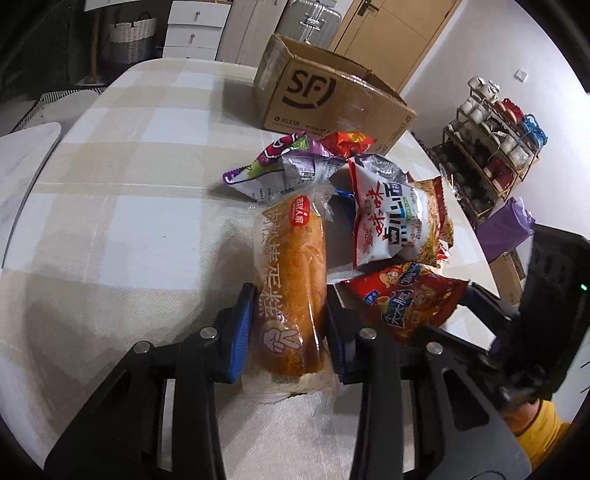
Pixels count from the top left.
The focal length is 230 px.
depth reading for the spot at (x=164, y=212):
191 millimetres
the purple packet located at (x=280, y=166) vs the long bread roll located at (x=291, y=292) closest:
The long bread roll
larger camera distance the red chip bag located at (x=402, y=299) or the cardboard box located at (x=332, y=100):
The cardboard box
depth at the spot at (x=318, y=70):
232 millimetres
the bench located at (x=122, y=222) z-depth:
168 millimetres
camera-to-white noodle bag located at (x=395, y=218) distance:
176 millimetres
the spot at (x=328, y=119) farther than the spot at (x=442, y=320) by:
163 millimetres
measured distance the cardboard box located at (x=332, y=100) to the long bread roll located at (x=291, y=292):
277 millimetres
